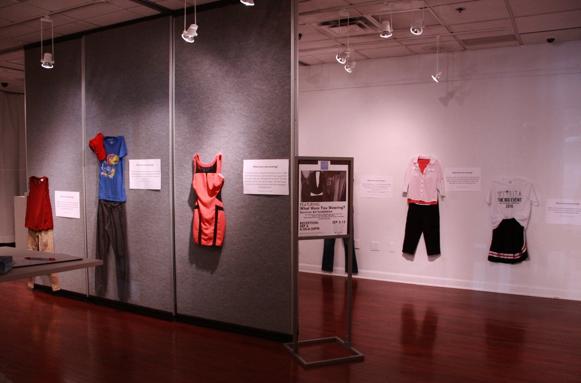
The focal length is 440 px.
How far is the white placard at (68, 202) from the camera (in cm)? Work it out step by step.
Edge pixels: (67, 191), (67, 217)
Real span ~ 30.3 cm
Span in pixels = 217 - 191 = 26 px
Depth = focal length * real span / span in pixels = 440 * 30.3 / 26 = 512.8 cm
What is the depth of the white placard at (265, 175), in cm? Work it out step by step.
Edge pixels: (242, 177), (288, 177)
Real span ~ 38.7 cm
Span in pixels = 288 - 242 = 46 px
Depth = focal length * real span / span in pixels = 440 * 38.7 / 46 = 370.2 cm
